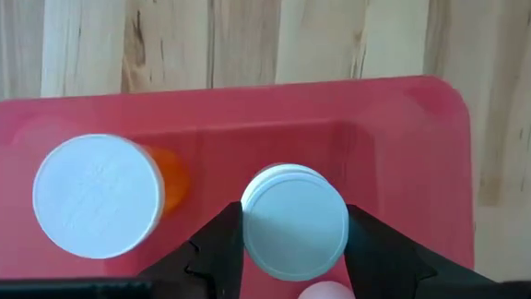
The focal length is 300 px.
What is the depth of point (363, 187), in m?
0.18
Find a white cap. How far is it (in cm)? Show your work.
Pixel: (99, 183)
Edge pixels: (33, 196), (163, 196)
Span in pixels = 163 - 33 = 130 px
Real span ≈ 4.6 cm
Distance = focal length × real span / span in pixels = 300 × 4.6 / 130 = 10.6 cm
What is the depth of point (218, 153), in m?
0.17
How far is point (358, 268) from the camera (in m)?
0.09
